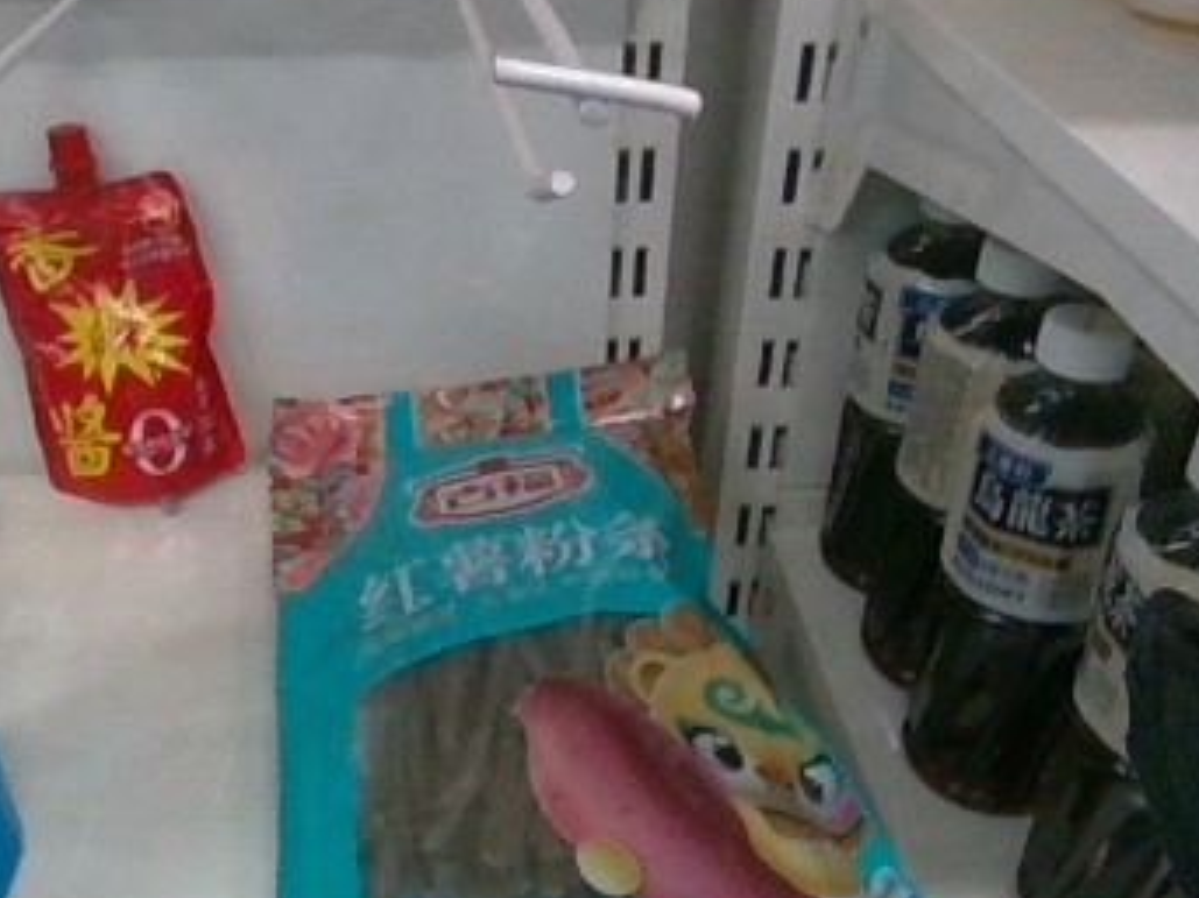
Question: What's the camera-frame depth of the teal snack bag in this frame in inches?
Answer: 17.2 inches

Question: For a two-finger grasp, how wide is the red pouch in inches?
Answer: 3.6 inches

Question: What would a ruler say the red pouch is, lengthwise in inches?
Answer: 7.0 inches

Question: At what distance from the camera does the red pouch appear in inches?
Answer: 25.3 inches

